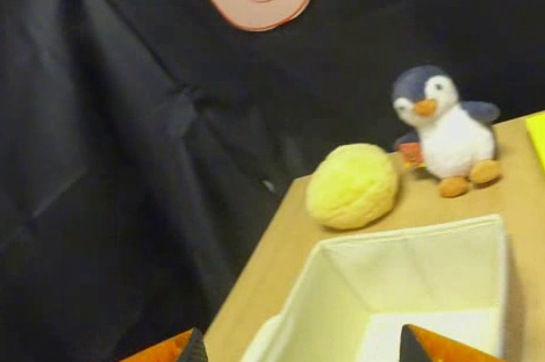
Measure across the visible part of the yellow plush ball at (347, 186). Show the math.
Real size ≈ 15.9 cm
Endpoints: (306, 186), (401, 186)
Size in pixels = 401 - 306 = 95 px
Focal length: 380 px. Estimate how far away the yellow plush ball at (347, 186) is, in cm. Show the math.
Distance = focal length * real size / size in pixels = 380 * 15.9 / 95 = 63.6 cm
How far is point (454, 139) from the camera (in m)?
0.548
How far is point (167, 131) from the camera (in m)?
1.021
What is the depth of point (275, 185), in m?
1.166
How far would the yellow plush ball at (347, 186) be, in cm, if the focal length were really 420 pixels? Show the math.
Distance = focal length * real size / size in pixels = 420 * 15.9 / 95 = 70.3 cm
